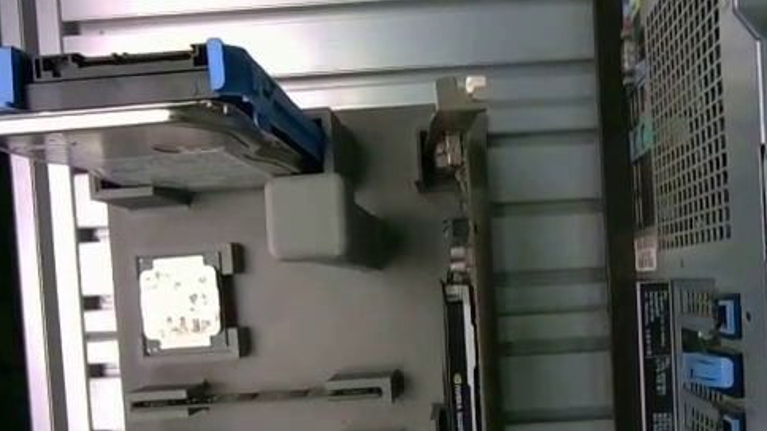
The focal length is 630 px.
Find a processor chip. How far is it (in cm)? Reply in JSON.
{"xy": [179, 293], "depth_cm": 34.2}
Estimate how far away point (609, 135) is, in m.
0.34
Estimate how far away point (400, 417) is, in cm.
35.7
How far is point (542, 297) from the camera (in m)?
0.36
